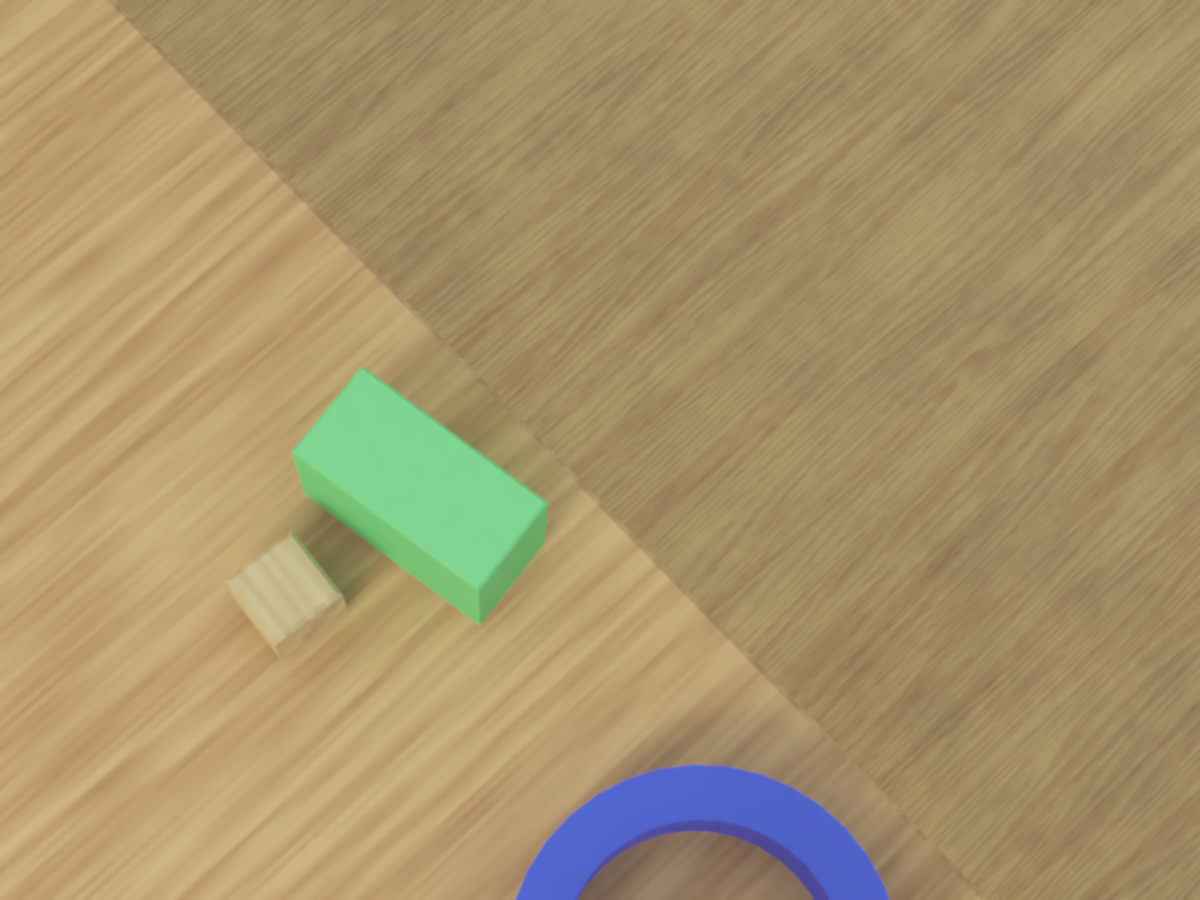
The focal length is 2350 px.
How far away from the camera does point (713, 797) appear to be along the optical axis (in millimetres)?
636

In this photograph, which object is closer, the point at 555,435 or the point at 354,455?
the point at 354,455

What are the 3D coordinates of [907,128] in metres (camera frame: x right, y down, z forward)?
(0.184, -0.192, 1.406)

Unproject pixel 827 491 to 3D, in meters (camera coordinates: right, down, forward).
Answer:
(0.130, 0.024, 1.341)

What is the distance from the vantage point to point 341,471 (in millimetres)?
635

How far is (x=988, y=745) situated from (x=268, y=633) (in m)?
0.735

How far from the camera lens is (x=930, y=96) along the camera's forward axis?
1413 mm

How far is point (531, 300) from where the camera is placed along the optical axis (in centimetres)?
136.6

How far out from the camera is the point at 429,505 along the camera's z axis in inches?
24.92

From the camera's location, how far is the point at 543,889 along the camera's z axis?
2.058 feet

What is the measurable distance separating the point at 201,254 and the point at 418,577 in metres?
0.119

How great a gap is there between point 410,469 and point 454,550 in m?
0.026

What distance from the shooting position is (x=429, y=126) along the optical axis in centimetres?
139.4

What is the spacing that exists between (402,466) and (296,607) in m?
0.050

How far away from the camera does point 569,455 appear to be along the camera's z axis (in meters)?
1.341

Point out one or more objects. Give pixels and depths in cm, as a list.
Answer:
- box (421, 495): 63.4 cm

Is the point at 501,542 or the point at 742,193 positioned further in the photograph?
the point at 742,193

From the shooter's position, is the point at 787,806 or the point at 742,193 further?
the point at 742,193
